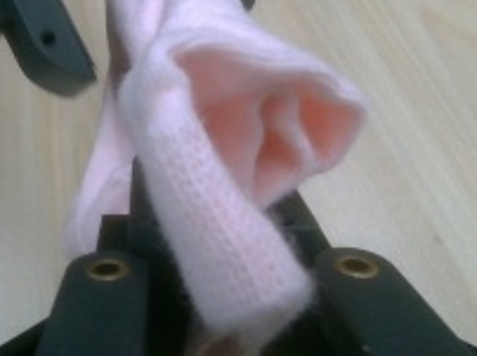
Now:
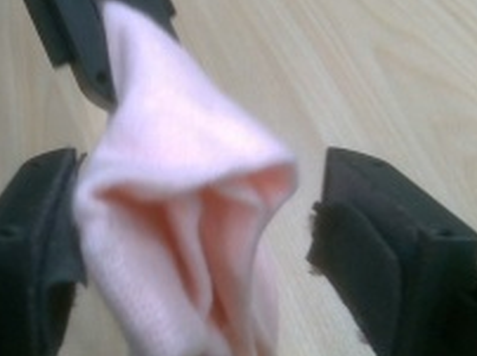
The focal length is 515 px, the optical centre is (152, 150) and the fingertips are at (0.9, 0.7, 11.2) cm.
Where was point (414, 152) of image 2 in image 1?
[468, 126]
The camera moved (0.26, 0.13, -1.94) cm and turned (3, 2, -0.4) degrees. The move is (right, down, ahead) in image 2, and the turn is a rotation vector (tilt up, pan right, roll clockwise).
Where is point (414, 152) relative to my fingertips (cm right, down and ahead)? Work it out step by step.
Same point in image 1: (468, 126)
Lens distortion: small
With the camera's turn undone = (468, 126) rotated by (-3, -2, 0.4) degrees = (444, 155)
Disparity in x = 444 - 414 = 30 px
Pixels from centre = 444 - 152 = 292 px
Depth = (focal length * move right - pixels from centre * move ahead) / disparity = (515 * 0.26 - 292 * (-1.94)) / 30 = (133.9 - (-566.48)) / 30 = 700.38 / 30 = 23.3 cm
Right of the camera = (x - centre x) * depth / focal length = (414 - 152) * 23.3 / 515 = 11.9 cm
Down from the camera = (y - centre y) * depth / focal length = (152 - 150) * 23.3 / 515 = 0.1 cm
From the fingertips = (right, down, depth) - fingertips = (11.9, 0.1, 23.3) - (0.9, 0.7, 11.2) = (11.0, -0.6, 12.1) cm
Between the fingers? no
